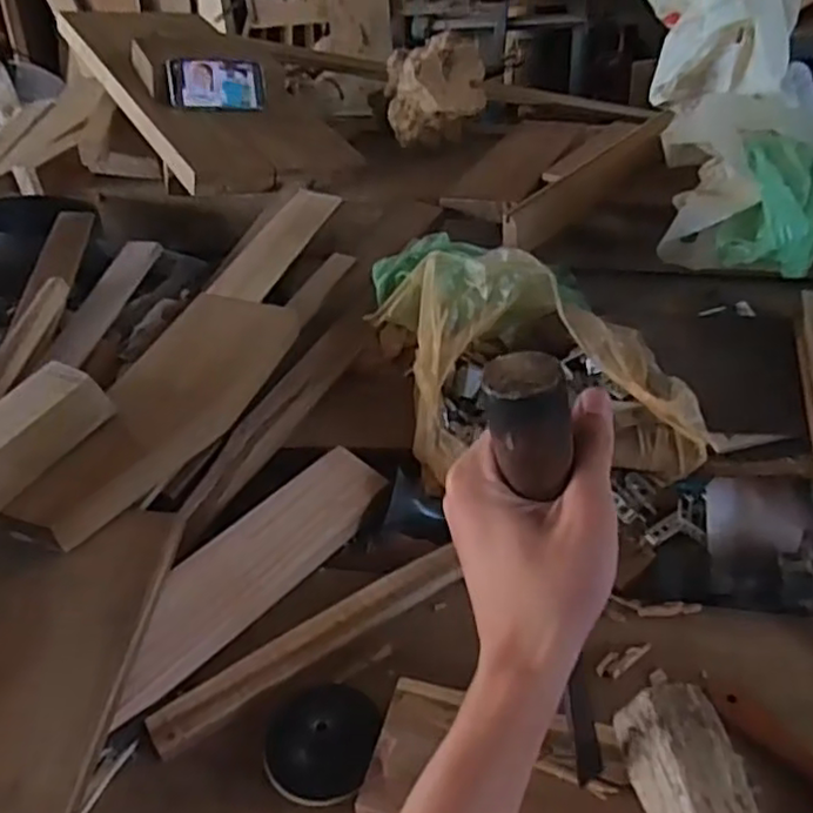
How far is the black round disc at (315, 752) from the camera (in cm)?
54.6
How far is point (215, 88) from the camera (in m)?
1.149
